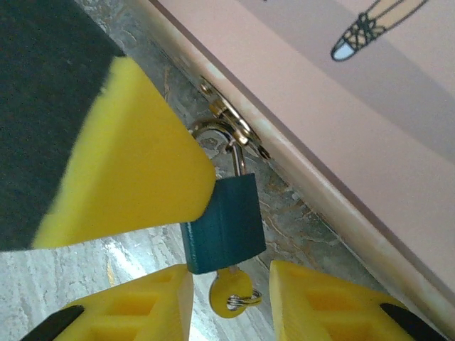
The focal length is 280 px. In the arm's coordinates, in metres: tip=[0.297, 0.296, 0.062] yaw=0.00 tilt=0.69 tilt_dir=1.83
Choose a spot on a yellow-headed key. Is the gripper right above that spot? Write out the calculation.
Yellow-headed key: pixel (231, 297)
Spot straight below the gripper: (235, 273)
Offset right in the image ≈ -0.002 m
Offset up in the image ≈ -0.009 m
Image right, in the arm's axes = (cos(yaw), sin(yaw)) = (cos(0.00), sin(0.00)) = (1.000, 0.000)
Image up, in the arm's axes = (-sin(yaw), cos(yaw)) = (0.000, 1.000)
Move = offset right × image right + offset up × image up = -0.002 × (1.000, 0.000) + (-0.009) × (0.000, 1.000) = (-0.002, -0.009) m
New position = tip + move = (0.297, 0.296) + (-0.002, -0.009) = (0.295, 0.287) m
Distance to move = √((-0.002)² + (-0.009)²) = 0.009 m
Lined up (within 0.02 m)? 0.009 < 0.02, so yes
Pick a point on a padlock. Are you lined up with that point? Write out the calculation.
Padlock: pixel (226, 220)
Spot straight below the gripper: (235, 273)
Offset right in the image ≈ 0.001 m
Offset up in the image ≈ 0.018 m
Image right, in the arm's axes = (cos(yaw), sin(yaw)) = (cos(0.00), sin(0.00)) = (1.000, 0.000)
Image up, in the arm's axes = (-sin(yaw), cos(yaw)) = (0.000, 1.000)
Move = offset right × image right + offset up × image up = 0.001 × (1.000, 0.000) + 0.018 × (0.000, 1.000) = (0.001, 0.018) m
New position = tip + move = (0.297, 0.296) + (0.001, 0.018) = (0.298, 0.314) m
Distance to move = √(0.001² + 0.018²) = 0.018 m
Lined up (within 0.02 m)? 0.018 < 0.02, so yes
